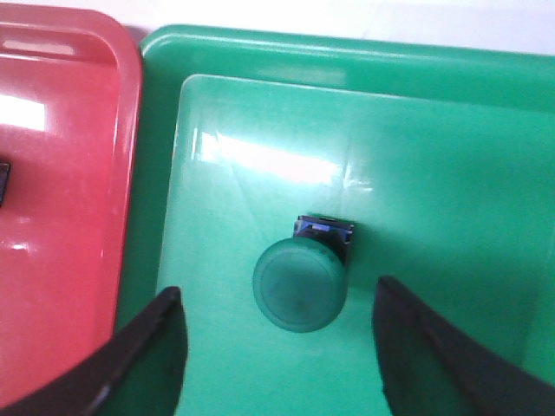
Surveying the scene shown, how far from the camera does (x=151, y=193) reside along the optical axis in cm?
25.0

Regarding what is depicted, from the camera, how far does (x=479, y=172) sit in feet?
0.73

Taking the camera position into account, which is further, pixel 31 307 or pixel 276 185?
pixel 31 307

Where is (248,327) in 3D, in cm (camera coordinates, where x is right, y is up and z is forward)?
(-1.6, -7.7, 25.6)

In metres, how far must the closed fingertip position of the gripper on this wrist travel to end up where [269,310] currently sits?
0.06

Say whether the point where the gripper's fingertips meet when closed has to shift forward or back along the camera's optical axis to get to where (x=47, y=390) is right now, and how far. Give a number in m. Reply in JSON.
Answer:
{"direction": "back", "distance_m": 0.047}

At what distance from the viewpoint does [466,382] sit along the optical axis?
2.76 inches

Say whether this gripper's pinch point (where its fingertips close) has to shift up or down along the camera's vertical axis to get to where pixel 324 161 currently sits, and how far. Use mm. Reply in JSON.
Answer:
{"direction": "up", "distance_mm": 53}

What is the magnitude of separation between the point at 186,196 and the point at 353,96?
11.5 cm

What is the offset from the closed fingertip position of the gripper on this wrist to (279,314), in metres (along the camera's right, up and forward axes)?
(-0.001, -0.015, 0.055)

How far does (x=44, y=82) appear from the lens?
0.28m

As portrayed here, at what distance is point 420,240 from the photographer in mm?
233

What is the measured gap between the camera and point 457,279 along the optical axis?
0.749ft

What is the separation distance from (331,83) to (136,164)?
116 mm

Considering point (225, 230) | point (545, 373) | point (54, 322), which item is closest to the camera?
point (545, 373)

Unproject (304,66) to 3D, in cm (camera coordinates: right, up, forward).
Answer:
(1.6, 6.9, 22.3)

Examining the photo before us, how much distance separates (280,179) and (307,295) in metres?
0.10

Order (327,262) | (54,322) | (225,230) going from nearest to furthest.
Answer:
(327,262) < (225,230) < (54,322)

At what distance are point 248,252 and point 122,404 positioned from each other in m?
0.18

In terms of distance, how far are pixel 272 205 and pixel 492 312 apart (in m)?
0.13

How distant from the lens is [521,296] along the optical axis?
220 millimetres

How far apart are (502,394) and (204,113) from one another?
0.22m

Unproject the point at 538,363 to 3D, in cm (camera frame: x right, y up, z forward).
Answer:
(13.0, -8.2, 21.2)

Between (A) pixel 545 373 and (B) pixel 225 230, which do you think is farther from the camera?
(B) pixel 225 230

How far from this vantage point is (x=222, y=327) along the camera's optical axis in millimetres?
260

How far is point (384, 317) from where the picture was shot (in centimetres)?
11.5

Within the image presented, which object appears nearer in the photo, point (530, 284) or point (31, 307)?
point (530, 284)
